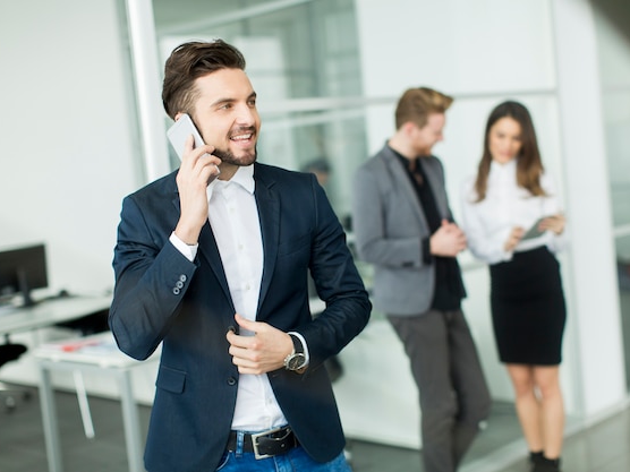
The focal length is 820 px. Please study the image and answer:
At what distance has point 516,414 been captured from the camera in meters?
4.59

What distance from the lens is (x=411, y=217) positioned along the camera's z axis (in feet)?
11.4

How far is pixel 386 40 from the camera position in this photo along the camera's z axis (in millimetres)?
3943

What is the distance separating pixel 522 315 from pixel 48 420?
224cm

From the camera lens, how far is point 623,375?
5212mm

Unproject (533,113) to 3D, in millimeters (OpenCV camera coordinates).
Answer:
(1271, -713, 4743)

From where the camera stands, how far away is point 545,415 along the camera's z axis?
3953 millimetres

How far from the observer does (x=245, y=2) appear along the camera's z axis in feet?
11.3

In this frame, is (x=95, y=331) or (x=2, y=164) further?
(x=95, y=331)

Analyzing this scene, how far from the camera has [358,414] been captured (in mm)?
3884

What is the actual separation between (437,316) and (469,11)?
180 centimetres

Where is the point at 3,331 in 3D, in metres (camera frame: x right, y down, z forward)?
(-1.81, 0.55, 4.76)

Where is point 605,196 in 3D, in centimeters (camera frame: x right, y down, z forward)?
(181, -25, 508)

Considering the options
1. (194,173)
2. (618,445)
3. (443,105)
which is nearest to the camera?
(194,173)

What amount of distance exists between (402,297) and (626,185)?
2583 mm

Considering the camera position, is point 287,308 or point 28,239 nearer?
point 287,308

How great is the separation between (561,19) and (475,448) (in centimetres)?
247

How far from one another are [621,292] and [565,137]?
1.14 metres

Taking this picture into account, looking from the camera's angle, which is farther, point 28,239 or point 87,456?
point 28,239

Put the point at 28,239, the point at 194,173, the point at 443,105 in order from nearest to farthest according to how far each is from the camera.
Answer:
the point at 194,173, the point at 443,105, the point at 28,239

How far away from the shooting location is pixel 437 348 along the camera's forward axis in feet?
11.3

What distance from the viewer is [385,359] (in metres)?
3.92

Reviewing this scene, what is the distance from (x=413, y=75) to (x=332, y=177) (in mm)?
732
